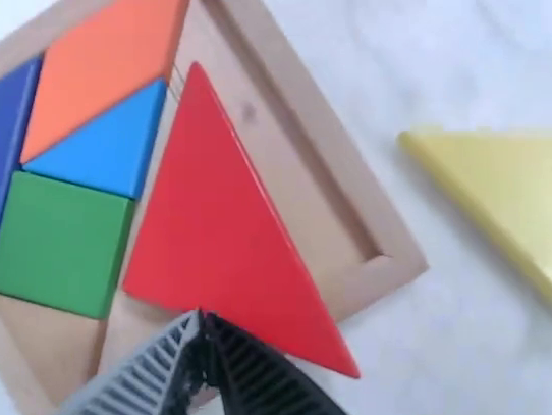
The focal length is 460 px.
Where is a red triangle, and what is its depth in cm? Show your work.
Position in the image: (212, 235)
Opposite edges: (131, 294), (278, 218)
Size in pixels = √((278 − 131)² + (294 − 218)²) = 165 px
Actual size ≈ 4.9 cm
Depth = focal length × actual size ÷ size in pixels = 460 × 4.9 ÷ 165 = 13.7 cm
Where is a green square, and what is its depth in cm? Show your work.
Position in the image: (59, 240)
Opposite edges: (0, 230), (121, 260)
Size in pixels = √((121 − 0)² + (260 − 230)²) = 125 px
Actual size ≈ 3.8 cm
Depth = focal length × actual size ÷ size in pixels = 460 × 3.8 ÷ 125 = 14.0 cm
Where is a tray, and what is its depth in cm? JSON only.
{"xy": [394, 267], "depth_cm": 13.1}
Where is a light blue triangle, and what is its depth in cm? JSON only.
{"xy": [104, 148], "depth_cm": 13.8}
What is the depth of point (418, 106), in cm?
13.5
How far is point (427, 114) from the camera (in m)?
0.135
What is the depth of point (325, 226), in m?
0.134
